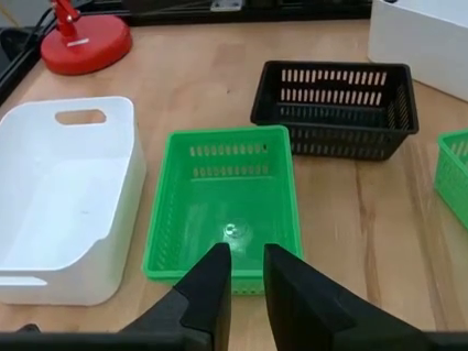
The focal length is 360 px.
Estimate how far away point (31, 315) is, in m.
0.318
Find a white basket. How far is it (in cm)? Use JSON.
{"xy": [29, 237], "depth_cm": 36.3}
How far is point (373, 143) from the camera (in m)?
0.350
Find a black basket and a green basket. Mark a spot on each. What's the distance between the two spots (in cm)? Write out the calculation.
Black basket: at (343, 103), depth ≈ 43.0 cm
Green basket: at (225, 196), depth ≈ 37.0 cm
Gap in the image plane ≈ 18.4 cm
Depth gap = 43.0 - 37.0 = 6.0 cm
Total distance = √(gap in the image plane² + depth gap²) = √(18.4² + 6.0²) = 19.4 cm
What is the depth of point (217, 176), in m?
0.380
